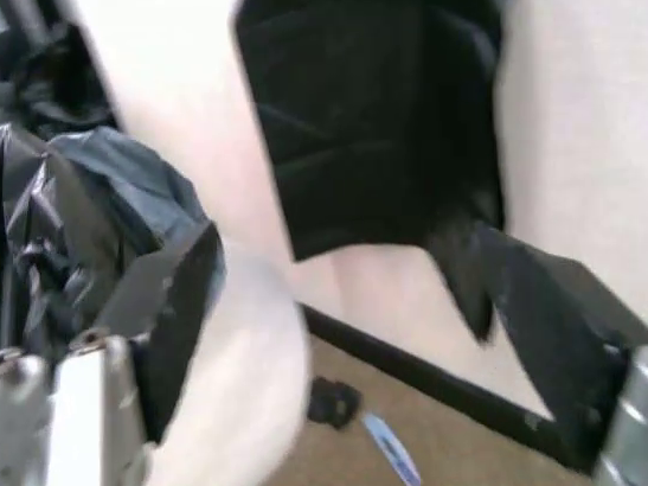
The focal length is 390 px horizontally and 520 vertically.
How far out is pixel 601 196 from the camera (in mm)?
343

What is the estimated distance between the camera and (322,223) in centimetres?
49.4

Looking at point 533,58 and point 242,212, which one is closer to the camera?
point 533,58

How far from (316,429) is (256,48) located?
43.8cm

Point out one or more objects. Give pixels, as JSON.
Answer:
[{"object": "bag", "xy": [58, 222]}]

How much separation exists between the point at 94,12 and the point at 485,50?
65.3 cm

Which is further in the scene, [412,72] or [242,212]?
[242,212]

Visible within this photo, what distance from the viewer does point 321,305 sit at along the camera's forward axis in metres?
0.670

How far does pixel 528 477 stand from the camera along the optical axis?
0.520 metres

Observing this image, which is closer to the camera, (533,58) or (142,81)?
(533,58)

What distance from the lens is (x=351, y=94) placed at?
40.3cm

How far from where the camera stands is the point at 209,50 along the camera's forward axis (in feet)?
1.705

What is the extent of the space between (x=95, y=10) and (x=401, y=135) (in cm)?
55.4

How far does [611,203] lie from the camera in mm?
340

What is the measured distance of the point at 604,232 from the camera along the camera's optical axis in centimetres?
35.5

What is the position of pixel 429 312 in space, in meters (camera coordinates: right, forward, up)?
(0.142, 0.533, -0.071)

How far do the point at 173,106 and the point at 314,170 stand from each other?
31.7cm

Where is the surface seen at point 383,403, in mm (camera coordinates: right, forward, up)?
(92, 617, -191)
